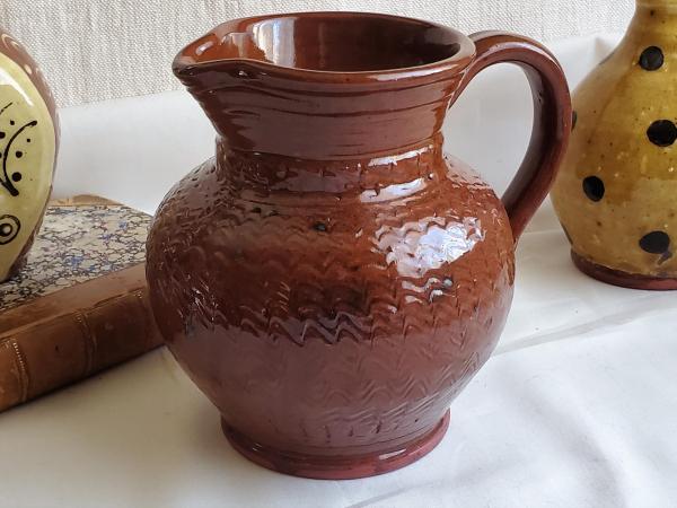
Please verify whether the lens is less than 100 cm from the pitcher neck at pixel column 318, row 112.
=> Yep
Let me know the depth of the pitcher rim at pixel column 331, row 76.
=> 59.8 cm
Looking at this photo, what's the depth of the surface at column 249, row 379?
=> 64.6 cm
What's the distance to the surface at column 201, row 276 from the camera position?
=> 64.3 cm
